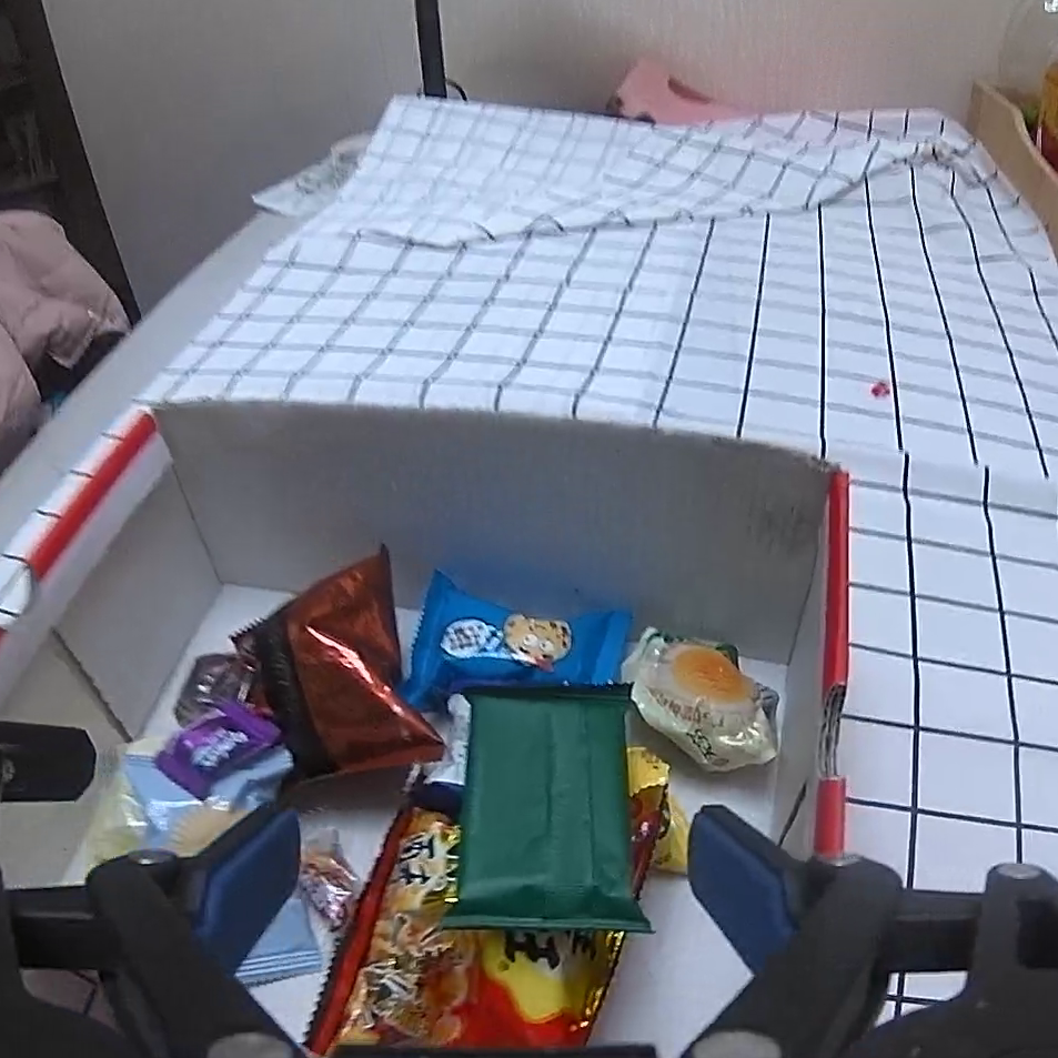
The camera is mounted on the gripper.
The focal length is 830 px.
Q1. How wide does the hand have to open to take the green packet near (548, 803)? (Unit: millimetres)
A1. I'd put it at 47 millimetres.

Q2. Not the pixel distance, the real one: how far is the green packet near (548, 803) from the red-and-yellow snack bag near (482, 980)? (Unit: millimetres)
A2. About 53 millimetres, straight-line.

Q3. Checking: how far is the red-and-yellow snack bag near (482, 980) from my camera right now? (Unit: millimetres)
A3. The depth is 209 millimetres.

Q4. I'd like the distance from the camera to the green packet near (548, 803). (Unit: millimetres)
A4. The green packet near (548, 803) sits about 227 millimetres away.

